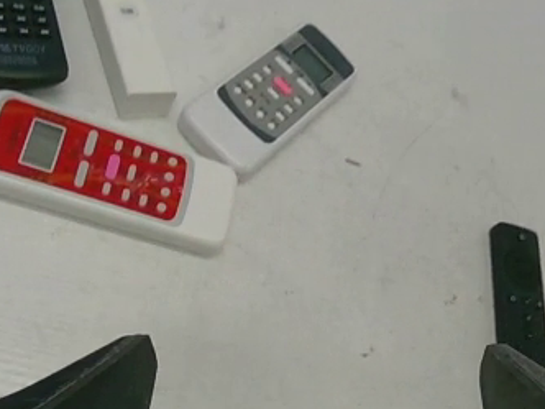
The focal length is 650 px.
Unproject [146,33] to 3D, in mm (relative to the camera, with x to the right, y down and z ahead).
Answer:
(-70, -95, 387)

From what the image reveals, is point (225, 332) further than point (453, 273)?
No

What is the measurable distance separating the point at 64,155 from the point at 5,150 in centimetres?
2.7

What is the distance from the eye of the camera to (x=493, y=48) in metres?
0.55

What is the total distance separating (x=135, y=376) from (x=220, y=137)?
260 millimetres

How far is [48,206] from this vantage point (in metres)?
0.34

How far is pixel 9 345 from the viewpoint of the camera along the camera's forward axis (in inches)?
12.11

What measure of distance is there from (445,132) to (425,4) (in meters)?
0.12

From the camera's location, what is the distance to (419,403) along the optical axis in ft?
1.24

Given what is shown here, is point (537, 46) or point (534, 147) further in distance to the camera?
point (537, 46)

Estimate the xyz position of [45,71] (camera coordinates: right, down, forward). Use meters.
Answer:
(-0.115, -0.066, 0.351)

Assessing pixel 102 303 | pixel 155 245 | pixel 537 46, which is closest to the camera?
pixel 102 303

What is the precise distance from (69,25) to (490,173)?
307mm

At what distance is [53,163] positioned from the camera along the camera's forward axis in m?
0.34

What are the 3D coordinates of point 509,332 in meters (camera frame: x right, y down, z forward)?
(0.160, 0.086, 0.416)

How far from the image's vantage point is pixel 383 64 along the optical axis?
49.1 cm

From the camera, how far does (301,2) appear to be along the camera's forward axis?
483mm

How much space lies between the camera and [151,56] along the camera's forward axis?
38.1 cm

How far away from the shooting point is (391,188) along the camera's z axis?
442mm

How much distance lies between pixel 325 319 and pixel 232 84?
6.01 inches

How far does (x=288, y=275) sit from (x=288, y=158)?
8.0cm

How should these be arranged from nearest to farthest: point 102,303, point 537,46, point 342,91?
point 102,303, point 342,91, point 537,46

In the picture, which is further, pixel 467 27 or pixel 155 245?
pixel 467 27
